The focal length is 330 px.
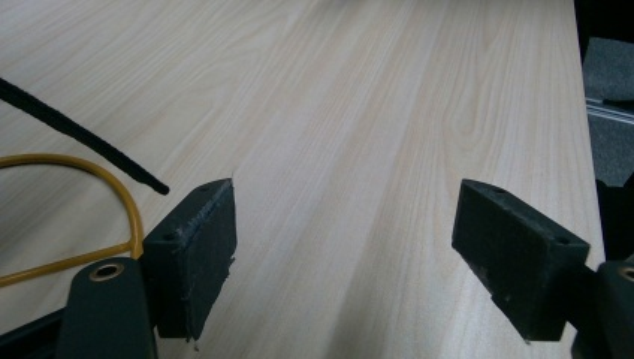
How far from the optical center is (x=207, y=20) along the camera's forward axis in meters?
0.285

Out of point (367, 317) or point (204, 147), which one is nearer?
point (367, 317)

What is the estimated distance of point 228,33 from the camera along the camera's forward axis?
0.890 feet

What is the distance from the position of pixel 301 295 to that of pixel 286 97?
0.437ft

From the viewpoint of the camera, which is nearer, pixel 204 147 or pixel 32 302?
pixel 32 302

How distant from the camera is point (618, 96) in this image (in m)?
1.292

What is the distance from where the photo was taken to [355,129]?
0.205 metres

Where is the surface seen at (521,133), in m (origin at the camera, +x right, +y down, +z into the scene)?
(0.127, -0.029, 0.201)

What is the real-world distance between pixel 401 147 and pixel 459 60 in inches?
4.13

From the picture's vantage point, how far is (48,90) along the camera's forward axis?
230mm

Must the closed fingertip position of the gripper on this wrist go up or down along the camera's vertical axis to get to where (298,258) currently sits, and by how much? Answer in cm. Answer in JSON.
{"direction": "down", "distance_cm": 3.0}

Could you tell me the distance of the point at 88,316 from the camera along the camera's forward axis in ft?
0.174

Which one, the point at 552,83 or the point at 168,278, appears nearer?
the point at 168,278

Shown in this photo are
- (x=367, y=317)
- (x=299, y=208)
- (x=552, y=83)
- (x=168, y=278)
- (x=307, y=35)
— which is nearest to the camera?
(x=168, y=278)

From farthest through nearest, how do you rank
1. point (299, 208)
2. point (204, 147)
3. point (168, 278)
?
point (204, 147)
point (299, 208)
point (168, 278)

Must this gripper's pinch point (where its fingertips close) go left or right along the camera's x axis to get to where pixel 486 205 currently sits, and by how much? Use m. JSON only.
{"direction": "right", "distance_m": 0.035}

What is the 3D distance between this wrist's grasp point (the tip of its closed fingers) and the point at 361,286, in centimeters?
5.4

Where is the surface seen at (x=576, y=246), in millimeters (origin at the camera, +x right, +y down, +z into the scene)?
(52, 13, 64)

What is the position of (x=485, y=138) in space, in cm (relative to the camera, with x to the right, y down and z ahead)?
(10.3, -2.6, 19.9)

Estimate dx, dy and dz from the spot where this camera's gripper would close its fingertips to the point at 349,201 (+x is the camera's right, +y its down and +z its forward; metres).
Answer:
(0.007, 0.004, 0.060)

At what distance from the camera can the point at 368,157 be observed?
0.191m

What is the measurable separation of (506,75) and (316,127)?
148mm

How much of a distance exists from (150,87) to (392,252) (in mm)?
200

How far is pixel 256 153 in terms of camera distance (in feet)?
0.637

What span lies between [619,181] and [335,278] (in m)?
1.287

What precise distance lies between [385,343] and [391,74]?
18.0cm

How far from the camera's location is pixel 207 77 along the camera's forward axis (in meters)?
0.237
